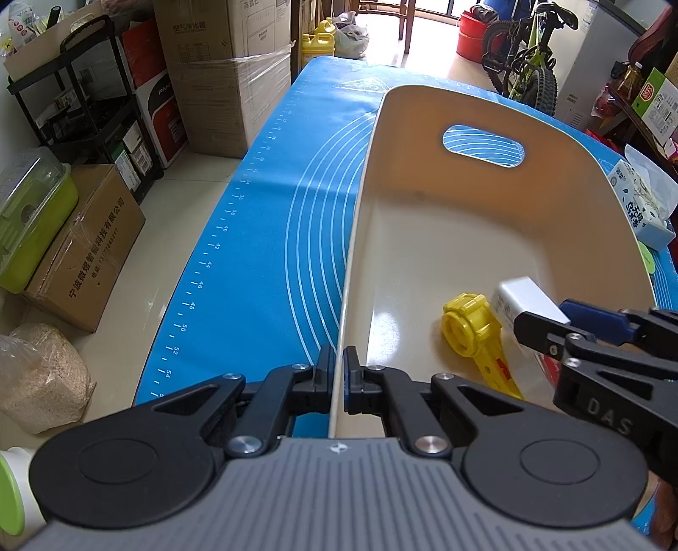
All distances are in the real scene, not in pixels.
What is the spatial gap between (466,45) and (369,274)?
84.44 inches

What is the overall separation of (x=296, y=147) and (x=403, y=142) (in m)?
0.135

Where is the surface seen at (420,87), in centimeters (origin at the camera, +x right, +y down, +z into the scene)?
(6.3, -14.6, 20.7)

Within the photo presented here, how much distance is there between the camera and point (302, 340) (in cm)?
22.6

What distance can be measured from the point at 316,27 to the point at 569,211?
1537 millimetres

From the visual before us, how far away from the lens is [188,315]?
23.0cm

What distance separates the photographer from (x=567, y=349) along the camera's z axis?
0.110m

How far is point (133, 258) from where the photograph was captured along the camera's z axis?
0.753 metres

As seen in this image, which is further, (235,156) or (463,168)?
(235,156)

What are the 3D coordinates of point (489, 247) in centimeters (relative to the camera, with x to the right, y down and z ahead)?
(14.3, -2.8, 27.6)

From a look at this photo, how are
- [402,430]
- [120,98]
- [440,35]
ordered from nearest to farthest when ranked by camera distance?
[402,430], [120,98], [440,35]

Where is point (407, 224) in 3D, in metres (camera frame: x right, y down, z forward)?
(0.063, -0.048, 0.283)

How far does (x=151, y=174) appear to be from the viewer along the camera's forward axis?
2.854 feet

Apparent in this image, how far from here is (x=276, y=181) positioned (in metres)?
0.303

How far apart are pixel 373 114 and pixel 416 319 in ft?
0.919

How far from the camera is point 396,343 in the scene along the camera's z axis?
0.740ft

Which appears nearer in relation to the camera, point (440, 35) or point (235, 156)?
point (235, 156)

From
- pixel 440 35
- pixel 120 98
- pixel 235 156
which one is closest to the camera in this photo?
pixel 120 98

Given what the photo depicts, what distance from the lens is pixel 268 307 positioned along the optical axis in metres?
0.237

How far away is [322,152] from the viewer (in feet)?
1.076

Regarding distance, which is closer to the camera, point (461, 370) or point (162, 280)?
point (461, 370)

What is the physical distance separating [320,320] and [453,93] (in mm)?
207

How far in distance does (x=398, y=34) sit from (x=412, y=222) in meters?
1.985
